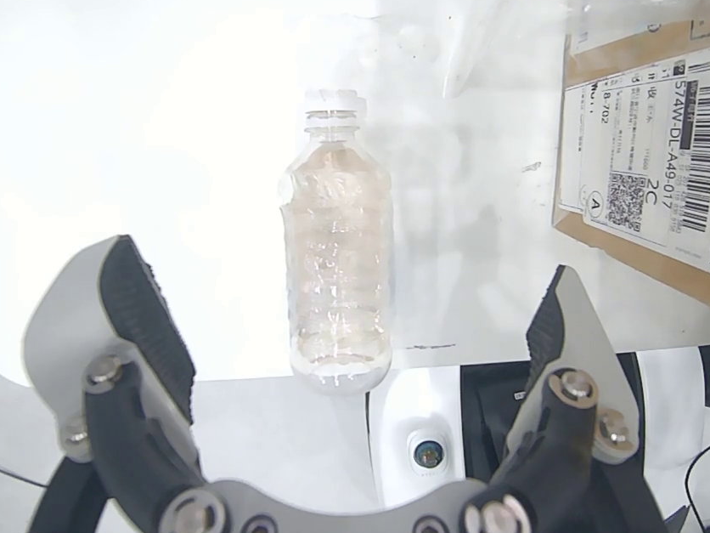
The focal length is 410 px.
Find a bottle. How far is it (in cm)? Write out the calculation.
Location: (335, 212)
Edge pixels: (337, 90), (337, 393)
Size in pixels = 393 - 90 = 303 px
Physical size ≈ 17.9 cm
Depth = focal length * physical size / size in pixels = 410 * 17.9 / 303 = 24.2 cm
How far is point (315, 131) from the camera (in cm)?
22.8
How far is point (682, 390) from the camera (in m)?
0.671
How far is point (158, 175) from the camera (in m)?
0.273
